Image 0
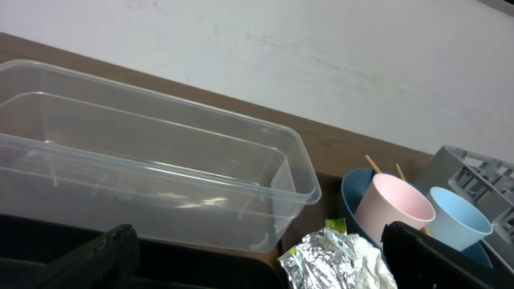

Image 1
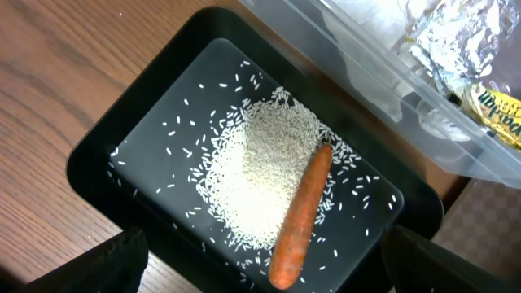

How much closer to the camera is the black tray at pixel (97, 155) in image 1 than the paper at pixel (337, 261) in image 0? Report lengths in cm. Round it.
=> 4 cm
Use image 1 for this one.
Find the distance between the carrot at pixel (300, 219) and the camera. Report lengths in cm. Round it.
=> ~23 cm
